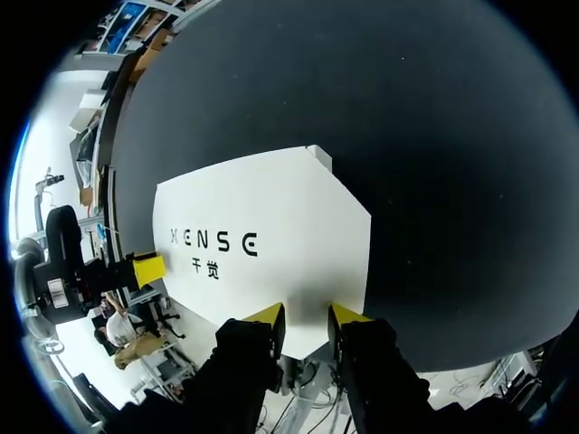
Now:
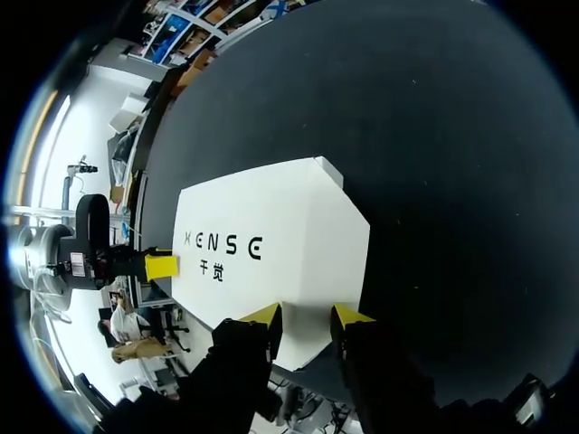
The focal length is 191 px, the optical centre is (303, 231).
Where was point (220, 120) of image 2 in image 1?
[188, 103]
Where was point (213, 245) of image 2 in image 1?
[203, 242]
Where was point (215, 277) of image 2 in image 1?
[210, 274]
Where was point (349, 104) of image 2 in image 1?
[334, 83]
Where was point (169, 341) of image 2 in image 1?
[163, 332]
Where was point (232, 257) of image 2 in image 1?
[226, 254]
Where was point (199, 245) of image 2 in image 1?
[188, 243]
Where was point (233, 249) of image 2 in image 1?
[226, 246]
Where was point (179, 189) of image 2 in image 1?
[155, 183]
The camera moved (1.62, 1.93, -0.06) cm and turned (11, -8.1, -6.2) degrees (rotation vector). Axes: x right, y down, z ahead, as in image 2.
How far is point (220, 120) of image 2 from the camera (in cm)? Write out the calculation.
In image 1: (188, 103)
Lens distortion: too large to triangulate
Depth by eye ≈ 25.7 cm
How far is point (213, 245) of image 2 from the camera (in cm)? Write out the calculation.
In image 1: (203, 242)
Lens distortion: too large to triangulate
Depth by eye ≈ 16.1 cm
